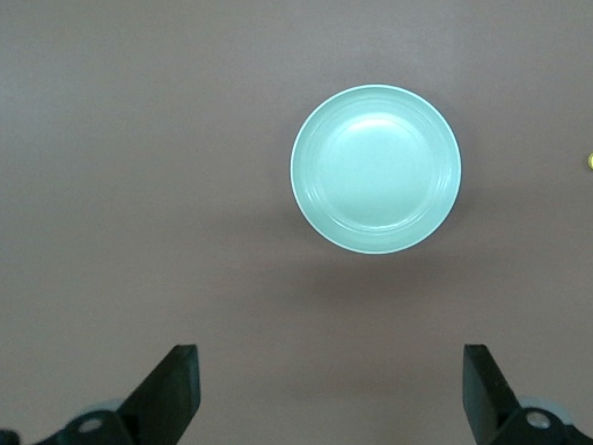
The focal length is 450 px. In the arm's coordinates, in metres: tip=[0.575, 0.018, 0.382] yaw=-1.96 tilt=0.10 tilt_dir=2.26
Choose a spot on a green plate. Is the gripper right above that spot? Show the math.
Green plate: pixel (376, 168)
Where the gripper would land: (366, 181)
Gap right in the picture ~ 0.012 m
Gap up in the picture ~ 0.015 m
Picture right, in the arm's axes = (cos(yaw), sin(yaw)) = (cos(-1.96), sin(-1.96)) = (-0.379, -0.925)
Picture up, in the arm's axes = (-sin(yaw), cos(yaw)) = (0.925, -0.379)
Move = gap right * picture right + gap up * picture up = 0.012 * (-0.379, -0.925) + 0.015 * (0.925, -0.379) = (0.009, -0.017) m
Target = tip + move = (0.575, 0.018) + (0.009, -0.017) = (0.584, 0.001) m
Length of the move = sqrt(0.009**2 + (-0.017)**2) = 0.019 m
Lined up (within 0.02 m)? 0.019 < 0.02, so yes
